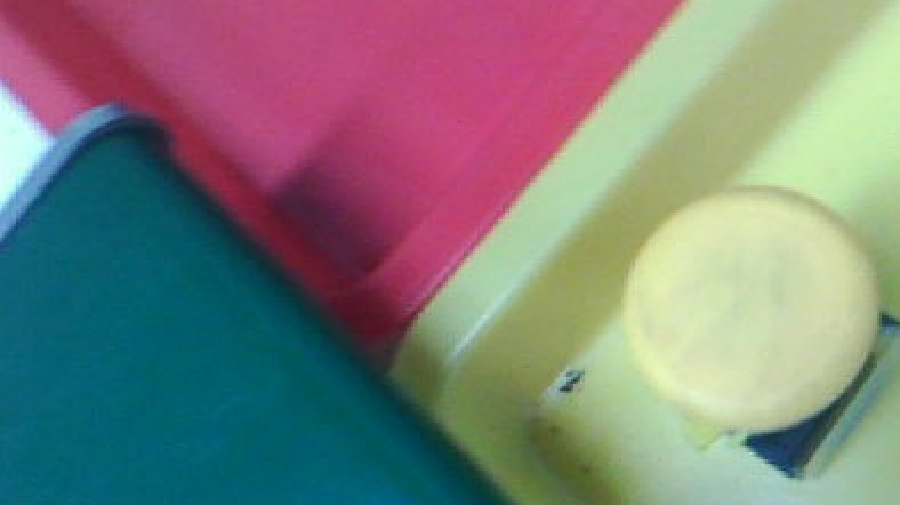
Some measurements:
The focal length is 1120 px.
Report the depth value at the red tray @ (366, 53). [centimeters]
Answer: 28.5 cm.
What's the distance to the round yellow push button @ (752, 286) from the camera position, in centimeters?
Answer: I'd estimate 16.9 cm.
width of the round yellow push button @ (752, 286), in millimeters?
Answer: I'd say 36 mm.
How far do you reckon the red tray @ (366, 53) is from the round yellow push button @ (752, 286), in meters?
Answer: Straight line: 0.154 m.
